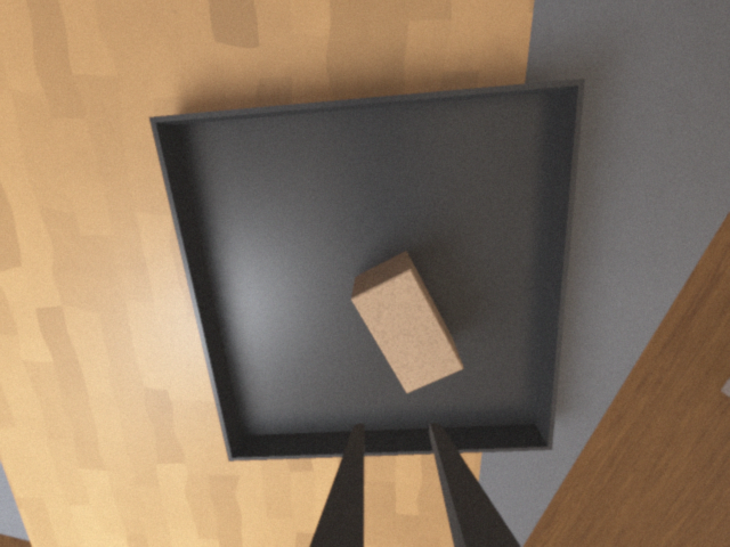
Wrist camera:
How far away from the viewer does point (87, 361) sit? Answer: Looks like 0.270 meters.
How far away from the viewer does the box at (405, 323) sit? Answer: Looks like 0.207 meters.
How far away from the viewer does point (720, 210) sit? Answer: Looks like 0.223 meters.
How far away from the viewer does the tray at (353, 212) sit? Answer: Looks like 0.228 meters.
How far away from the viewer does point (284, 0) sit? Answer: Looks like 0.198 meters.
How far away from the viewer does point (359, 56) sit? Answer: Looks like 0.205 meters.
